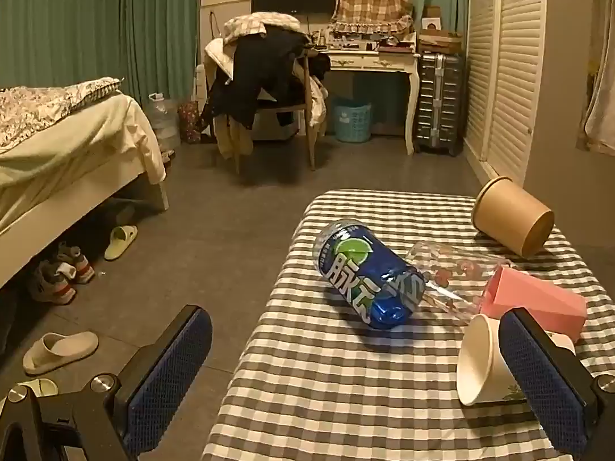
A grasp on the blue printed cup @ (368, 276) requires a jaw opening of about 6.3 cm.
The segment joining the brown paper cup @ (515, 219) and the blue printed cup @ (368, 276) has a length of 22.1 cm.
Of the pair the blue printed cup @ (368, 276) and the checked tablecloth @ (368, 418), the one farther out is the blue printed cup.
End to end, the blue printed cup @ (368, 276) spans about 12.1 cm.
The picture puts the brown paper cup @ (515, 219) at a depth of 40.5 cm.
